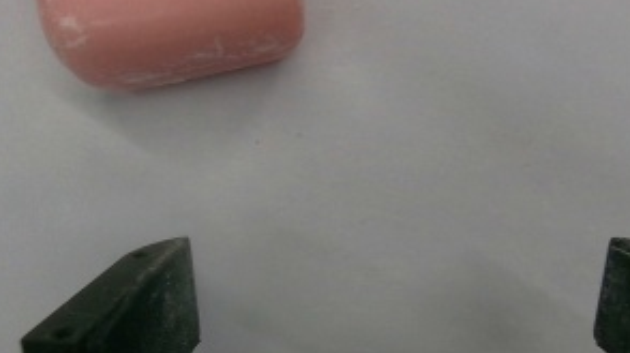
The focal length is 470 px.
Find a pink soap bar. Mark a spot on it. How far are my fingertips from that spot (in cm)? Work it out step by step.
Where the fingertips would meet: pixel (396, 262), depth ≈ 11.2 cm
Pink soap bar: pixel (168, 28), depth ≈ 9.1 cm
Forward = object depth − fingertip depth = 9.1 − 11.2 = -2.1 cm
Right of the fingertips ≈ -4.6 cm
Down from the fingertips ≈ -4.7 cm
Total distance = √(forward² + right² + down²) = √((-2.1)² + (-4.6)² + (-4.7)²) = 6.9 cm
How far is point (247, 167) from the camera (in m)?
0.115
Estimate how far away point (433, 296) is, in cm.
11.7
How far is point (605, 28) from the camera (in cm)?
12.9
